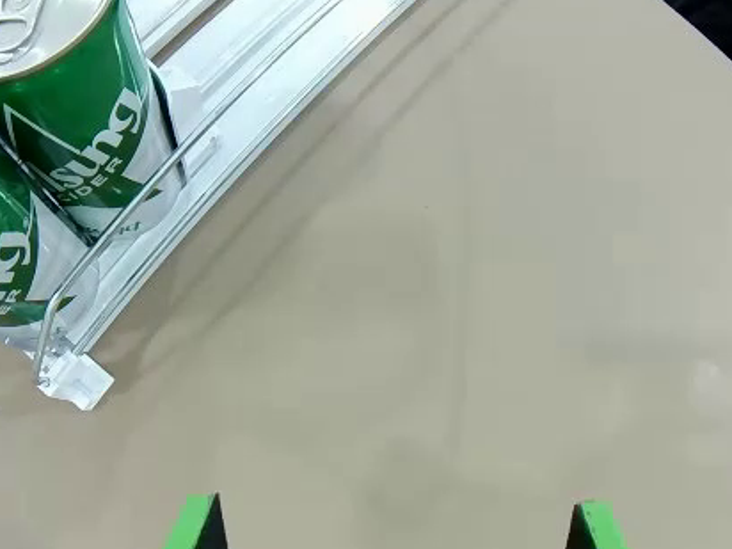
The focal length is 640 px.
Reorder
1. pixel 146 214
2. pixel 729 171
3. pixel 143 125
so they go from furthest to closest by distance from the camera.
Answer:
pixel 729 171 > pixel 146 214 > pixel 143 125

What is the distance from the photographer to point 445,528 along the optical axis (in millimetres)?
254

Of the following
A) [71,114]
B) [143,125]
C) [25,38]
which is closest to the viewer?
[25,38]

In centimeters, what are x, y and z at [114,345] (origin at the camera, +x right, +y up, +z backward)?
(-10.7, -2.9, -25.6)

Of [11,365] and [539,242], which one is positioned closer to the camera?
[11,365]

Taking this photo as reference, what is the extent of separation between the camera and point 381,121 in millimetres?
295

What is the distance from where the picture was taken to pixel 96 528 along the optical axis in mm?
237

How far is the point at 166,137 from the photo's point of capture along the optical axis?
22.0 cm

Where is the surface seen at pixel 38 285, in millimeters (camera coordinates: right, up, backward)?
(-107, -2, -191)

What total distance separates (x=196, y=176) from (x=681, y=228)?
9.43 inches

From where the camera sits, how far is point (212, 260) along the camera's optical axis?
0.885 feet

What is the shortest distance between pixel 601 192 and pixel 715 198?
0.074 m

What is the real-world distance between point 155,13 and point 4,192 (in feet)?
0.561

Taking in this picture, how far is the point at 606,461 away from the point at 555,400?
3.9 cm

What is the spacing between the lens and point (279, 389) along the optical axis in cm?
26.1

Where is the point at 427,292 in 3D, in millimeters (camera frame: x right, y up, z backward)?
(27, -8, -278)

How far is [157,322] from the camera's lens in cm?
26.1

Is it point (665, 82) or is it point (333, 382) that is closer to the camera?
point (333, 382)

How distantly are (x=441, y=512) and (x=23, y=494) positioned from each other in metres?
0.181

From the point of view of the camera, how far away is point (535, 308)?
0.927 ft

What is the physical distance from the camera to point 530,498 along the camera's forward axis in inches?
10.30

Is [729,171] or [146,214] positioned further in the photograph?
[729,171]

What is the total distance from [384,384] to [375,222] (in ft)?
0.234
